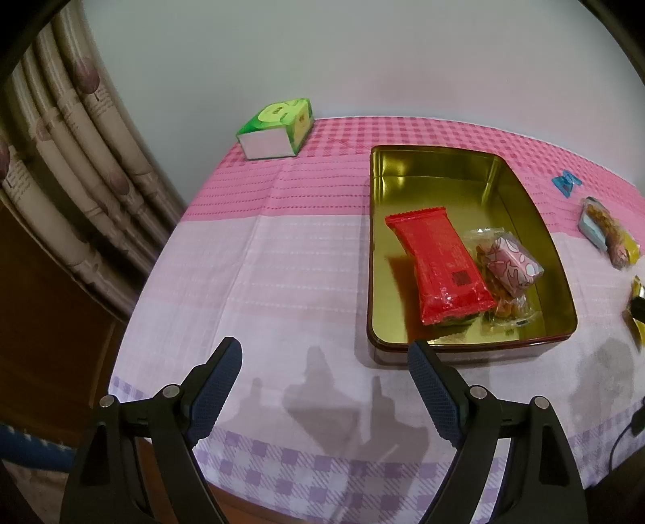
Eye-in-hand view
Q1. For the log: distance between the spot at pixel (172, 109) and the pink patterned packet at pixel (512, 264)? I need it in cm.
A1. around 73.7 cm

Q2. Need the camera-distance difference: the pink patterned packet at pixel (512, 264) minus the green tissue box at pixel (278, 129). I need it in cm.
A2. around -18.4 cm

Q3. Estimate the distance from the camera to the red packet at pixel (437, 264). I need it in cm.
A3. around 17.4 cm

